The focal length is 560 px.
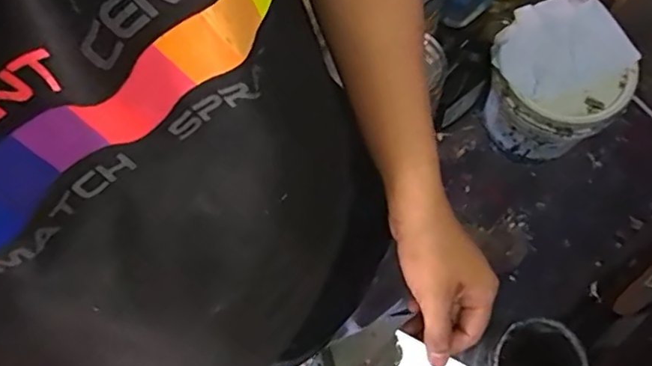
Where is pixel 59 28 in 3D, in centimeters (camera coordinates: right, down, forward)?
(-8.0, -4.7, 17.8)

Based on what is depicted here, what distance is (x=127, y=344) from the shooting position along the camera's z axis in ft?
0.947

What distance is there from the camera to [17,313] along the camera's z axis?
24.5 cm

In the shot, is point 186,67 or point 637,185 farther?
point 637,185

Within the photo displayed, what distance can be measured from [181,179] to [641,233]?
52.08 inches

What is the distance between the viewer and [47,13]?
17.3 centimetres

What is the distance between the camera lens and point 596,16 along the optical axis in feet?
3.660

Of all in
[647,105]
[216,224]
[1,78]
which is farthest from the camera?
[647,105]

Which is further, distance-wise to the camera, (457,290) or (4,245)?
(457,290)

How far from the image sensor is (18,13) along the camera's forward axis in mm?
175

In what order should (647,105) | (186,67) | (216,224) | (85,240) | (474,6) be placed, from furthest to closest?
(647,105)
(474,6)
(216,224)
(85,240)
(186,67)

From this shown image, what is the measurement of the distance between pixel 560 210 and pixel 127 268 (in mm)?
1184

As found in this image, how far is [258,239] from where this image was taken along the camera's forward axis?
296 millimetres

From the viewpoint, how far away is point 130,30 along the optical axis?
199mm

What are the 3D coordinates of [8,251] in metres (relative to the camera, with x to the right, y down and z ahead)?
(-0.116, 0.025, 0.224)

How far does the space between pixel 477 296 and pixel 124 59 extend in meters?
0.308

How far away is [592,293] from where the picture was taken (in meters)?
1.200

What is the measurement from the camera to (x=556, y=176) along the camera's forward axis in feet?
4.458

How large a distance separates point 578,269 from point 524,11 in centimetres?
59.4

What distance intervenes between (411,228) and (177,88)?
234 millimetres

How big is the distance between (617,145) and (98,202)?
1403 mm

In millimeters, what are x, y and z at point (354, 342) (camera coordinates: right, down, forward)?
(67, 353, 1259)
